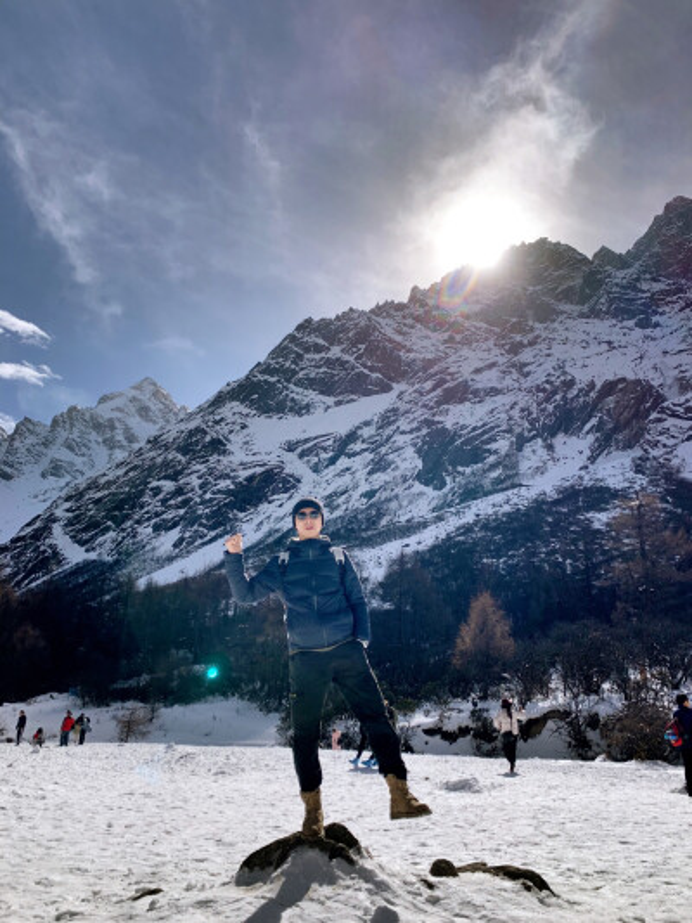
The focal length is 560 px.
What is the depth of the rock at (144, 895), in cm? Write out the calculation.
Edges: (129, 899), (162, 890)
Actual size ~ 15.5 cm
Size in pixels = sqrt((162 - 129)**2 + (899 - 890)**2) = 34 px
Depth = focal length * actual size / size in pixels = 560 * 15.5 / 34 = 255.3 cm
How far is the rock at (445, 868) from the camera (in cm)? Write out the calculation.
Edges: (429, 870), (457, 869)
Actual size ~ 12.8 cm
Size in pixels = sqrt((457 - 429)**2 + (870 - 869)**2) = 28 px
Depth = focal length * actual size / size in pixels = 560 * 12.8 / 28 = 256.0 cm
